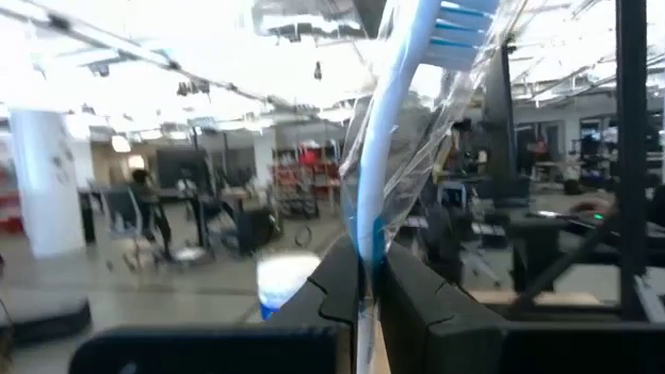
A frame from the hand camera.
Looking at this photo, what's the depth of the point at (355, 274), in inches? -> Close to 3.1 in.
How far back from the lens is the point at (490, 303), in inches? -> That's 29.7 in.
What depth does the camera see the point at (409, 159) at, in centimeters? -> It's roughly 8.5 cm from the lens.
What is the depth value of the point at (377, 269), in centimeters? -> Around 9.1 cm.
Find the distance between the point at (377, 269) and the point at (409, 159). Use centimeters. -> It comes to 3.0 cm.
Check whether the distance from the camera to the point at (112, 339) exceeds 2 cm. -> Yes.
